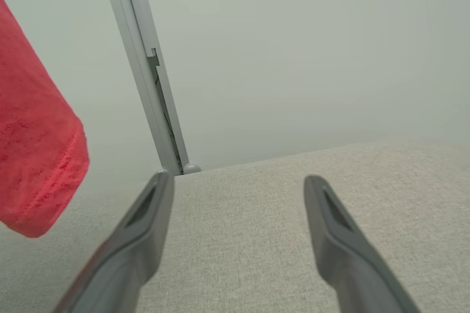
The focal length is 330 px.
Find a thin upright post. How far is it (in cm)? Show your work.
Location: (143, 55)
Endpoints: (126, 53), (159, 44)
Apparent size = sqrt((159 - 126)^2 + (53 - 44)^2) = 34 px
Actual size: about 6.6 cm
Depth = focal length * actual size / apparent size = 330 * 6.6 / 34 = 64.1 cm
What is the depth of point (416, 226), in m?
0.280
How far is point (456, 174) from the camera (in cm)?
34.4
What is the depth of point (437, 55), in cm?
65.4
